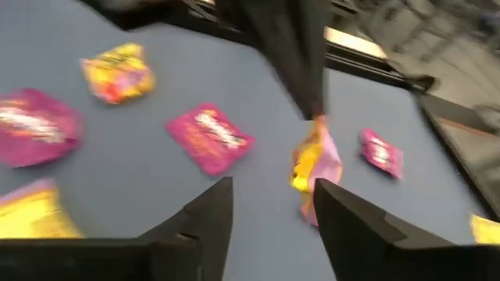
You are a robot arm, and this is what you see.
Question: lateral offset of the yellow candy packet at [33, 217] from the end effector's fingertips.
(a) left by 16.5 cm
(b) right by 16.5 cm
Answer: (a)

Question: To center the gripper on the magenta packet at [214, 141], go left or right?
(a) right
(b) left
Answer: (b)

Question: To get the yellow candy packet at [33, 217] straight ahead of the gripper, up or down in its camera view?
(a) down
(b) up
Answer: (a)

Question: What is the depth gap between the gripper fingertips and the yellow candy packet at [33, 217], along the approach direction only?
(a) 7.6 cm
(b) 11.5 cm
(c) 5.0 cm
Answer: (c)

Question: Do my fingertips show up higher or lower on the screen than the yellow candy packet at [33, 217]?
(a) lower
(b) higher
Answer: (b)

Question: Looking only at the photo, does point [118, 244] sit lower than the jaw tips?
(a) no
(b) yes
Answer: (b)

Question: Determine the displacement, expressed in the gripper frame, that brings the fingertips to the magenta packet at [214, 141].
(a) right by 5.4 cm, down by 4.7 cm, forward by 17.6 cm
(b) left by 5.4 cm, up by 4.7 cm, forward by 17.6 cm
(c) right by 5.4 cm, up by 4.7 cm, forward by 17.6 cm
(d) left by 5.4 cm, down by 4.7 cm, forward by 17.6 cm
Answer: (d)

